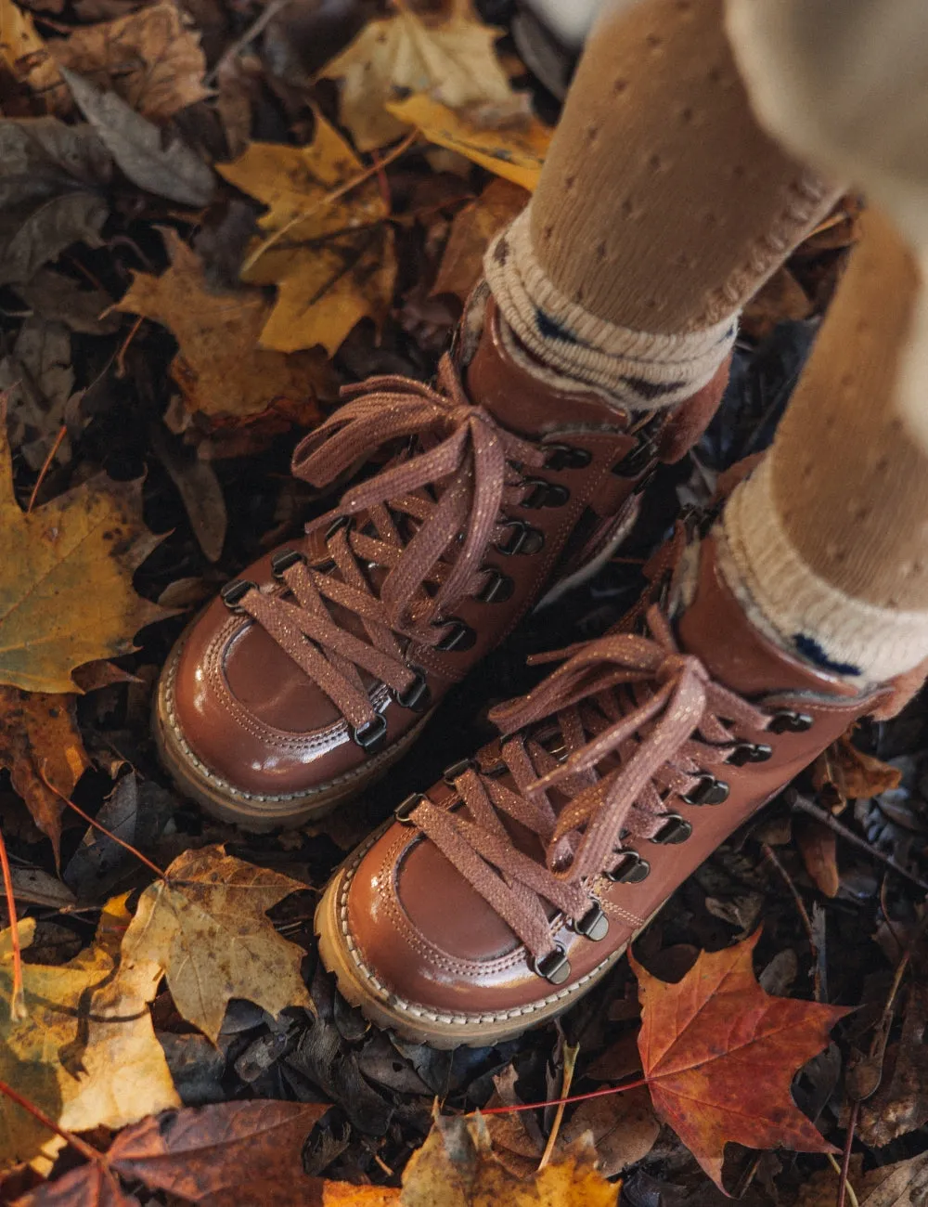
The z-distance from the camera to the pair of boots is 0.41 meters.
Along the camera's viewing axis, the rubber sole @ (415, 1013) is 0.41 meters out.
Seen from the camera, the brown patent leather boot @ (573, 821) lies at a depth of 0.38 meters.
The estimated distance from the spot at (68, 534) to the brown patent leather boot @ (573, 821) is 0.18 meters.
